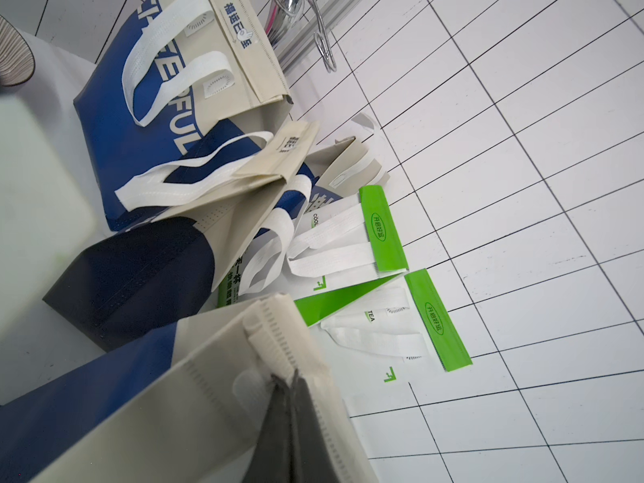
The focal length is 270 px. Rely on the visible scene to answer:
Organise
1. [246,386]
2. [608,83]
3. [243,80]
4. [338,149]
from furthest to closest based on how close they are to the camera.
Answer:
[608,83]
[338,149]
[243,80]
[246,386]

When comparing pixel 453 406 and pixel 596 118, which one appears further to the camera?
pixel 453 406

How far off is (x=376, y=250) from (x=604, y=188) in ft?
1.185

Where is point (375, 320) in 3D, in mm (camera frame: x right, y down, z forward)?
(68, 99, 368)

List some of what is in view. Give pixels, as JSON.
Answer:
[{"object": "bag", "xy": [173, 401]}]

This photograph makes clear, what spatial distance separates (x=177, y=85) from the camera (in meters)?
0.241

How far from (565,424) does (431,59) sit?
58.9cm

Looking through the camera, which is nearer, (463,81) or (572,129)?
(572,129)

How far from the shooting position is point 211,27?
0.262 m

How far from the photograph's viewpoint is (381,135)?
560 mm

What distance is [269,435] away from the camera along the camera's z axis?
0.066m

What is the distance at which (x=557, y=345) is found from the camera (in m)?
0.448

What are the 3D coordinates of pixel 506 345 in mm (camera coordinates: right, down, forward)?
(293, 157, 474)

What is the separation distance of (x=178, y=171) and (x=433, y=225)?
44.4 centimetres

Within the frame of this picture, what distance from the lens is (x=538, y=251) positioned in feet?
1.501

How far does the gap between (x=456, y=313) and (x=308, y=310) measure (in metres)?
0.288

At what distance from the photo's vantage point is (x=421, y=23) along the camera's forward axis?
53.0cm

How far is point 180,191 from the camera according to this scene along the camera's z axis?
0.544ft
